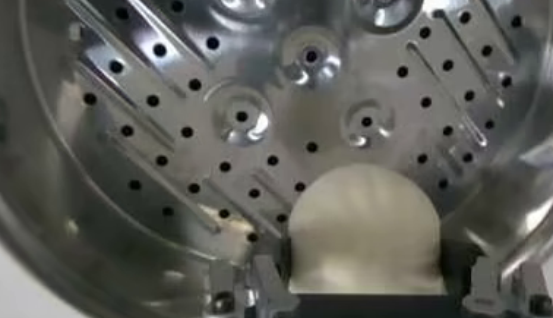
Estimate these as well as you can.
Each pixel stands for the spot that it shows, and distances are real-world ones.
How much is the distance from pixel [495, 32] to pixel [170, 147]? Approximately 19.5 cm
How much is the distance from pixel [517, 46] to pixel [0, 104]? Approximately 26.7 cm
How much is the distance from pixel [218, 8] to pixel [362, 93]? Approximately 9.0 cm
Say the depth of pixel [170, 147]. Approximately 28.0 cm
